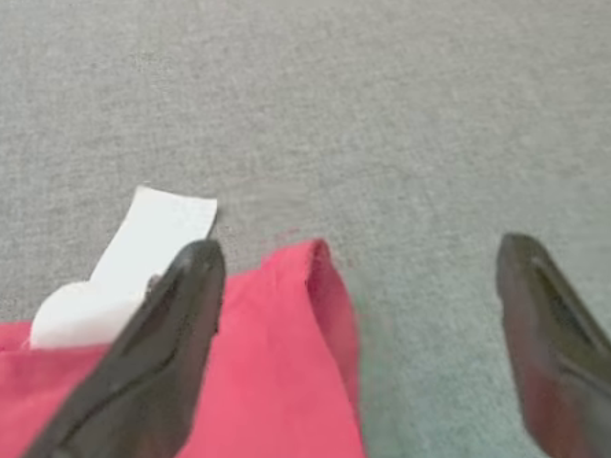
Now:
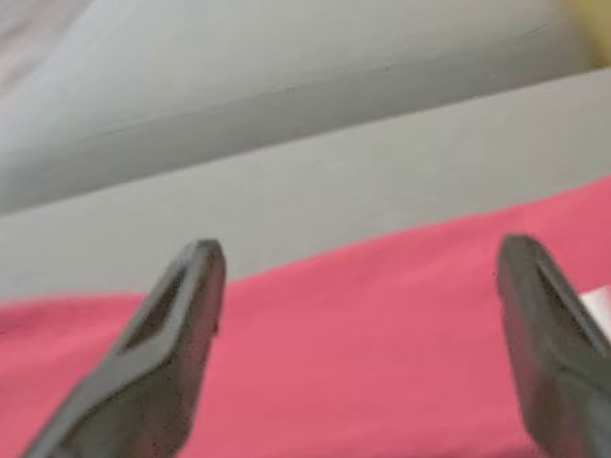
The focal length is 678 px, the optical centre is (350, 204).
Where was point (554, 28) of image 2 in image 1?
out of view
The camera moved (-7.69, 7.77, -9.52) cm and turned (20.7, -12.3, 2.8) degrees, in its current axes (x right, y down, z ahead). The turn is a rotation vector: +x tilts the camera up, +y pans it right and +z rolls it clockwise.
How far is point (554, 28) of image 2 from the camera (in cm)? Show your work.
In image 1: out of view, so can't triangulate
Depth by eye ≈ 58.5 cm
